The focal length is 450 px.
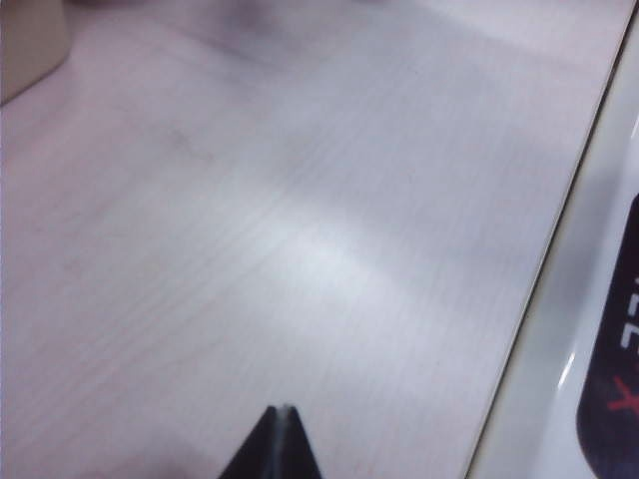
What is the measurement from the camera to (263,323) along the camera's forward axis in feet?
0.485

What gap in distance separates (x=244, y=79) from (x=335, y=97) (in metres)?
0.045

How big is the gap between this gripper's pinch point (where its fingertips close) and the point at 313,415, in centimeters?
4.1

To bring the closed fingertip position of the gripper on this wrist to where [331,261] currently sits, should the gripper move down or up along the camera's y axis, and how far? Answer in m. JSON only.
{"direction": "up", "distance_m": 0.030}

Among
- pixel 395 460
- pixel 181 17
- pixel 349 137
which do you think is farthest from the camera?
pixel 181 17

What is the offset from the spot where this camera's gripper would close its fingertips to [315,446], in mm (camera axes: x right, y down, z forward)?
(6, 20, 33)

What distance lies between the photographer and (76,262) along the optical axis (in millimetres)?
159

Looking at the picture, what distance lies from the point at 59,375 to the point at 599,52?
0.274m

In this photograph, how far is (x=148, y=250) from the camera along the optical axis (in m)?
0.162

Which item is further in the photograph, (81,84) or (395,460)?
(81,84)

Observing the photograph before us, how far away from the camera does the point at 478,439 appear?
13.0 cm

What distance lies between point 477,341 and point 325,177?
0.084 meters

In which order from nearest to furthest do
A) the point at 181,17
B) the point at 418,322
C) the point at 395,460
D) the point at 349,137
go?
the point at 395,460 < the point at 418,322 < the point at 349,137 < the point at 181,17

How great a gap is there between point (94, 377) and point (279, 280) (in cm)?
6.3

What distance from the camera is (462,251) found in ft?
0.539

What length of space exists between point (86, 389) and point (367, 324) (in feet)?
0.287

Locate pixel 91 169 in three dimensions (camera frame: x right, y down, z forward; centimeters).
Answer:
(-9.5, -2.9, 18.2)

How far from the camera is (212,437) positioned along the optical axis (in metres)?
0.129

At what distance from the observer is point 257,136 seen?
0.194 m

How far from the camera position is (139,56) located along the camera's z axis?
0.727 ft

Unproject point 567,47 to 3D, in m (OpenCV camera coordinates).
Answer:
(0.122, -0.098, 0.232)

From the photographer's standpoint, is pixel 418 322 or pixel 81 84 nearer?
pixel 418 322

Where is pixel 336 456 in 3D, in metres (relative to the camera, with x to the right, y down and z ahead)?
(0.003, 0.060, 0.127)

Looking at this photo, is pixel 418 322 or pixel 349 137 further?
pixel 349 137

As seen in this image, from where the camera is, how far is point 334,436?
0.130 meters

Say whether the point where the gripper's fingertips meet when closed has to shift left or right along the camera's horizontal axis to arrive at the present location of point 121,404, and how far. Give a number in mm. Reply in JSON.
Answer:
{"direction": "left", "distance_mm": 51}

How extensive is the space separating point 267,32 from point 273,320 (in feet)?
0.523
